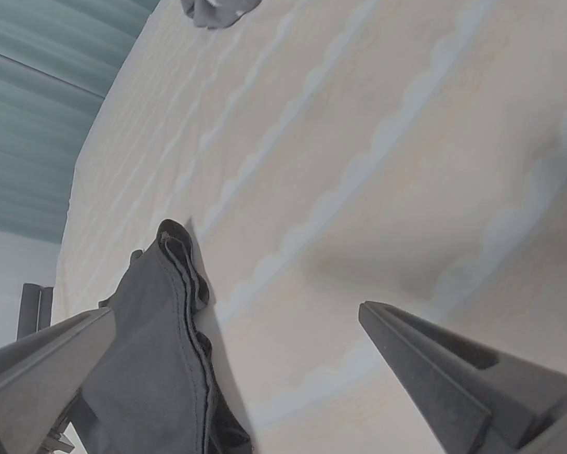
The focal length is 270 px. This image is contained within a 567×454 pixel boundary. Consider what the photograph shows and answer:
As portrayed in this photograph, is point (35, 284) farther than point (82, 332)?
Yes

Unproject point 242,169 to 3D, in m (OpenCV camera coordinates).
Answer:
(-0.032, -0.046, 0.214)

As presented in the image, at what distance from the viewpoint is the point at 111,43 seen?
103.3cm

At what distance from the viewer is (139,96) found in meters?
0.524

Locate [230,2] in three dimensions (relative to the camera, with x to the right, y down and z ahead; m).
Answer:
(-0.052, -0.261, 0.245)

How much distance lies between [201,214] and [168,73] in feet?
1.089

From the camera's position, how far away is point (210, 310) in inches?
8.20

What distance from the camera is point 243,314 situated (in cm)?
18.7

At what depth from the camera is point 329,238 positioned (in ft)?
0.509

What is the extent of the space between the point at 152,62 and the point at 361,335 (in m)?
0.696

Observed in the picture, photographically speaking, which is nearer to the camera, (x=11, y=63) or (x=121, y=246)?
(x=121, y=246)

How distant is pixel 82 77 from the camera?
109.2 cm

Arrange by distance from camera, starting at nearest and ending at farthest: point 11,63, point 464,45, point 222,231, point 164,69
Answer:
point 464,45 < point 222,231 < point 164,69 < point 11,63

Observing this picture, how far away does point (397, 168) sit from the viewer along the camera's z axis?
134 millimetres

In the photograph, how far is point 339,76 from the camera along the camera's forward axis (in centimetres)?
16.5

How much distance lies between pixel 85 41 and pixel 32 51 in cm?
31.7

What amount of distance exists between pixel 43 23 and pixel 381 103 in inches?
65.68

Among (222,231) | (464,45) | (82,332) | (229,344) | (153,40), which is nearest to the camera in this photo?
(82,332)

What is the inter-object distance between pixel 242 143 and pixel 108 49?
1.495m

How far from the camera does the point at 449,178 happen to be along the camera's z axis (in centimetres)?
11.7

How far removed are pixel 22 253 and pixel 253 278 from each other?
2.690 metres

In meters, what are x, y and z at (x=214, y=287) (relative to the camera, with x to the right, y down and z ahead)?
(-0.054, 0.049, 0.212)

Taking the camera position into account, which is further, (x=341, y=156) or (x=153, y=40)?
(x=153, y=40)
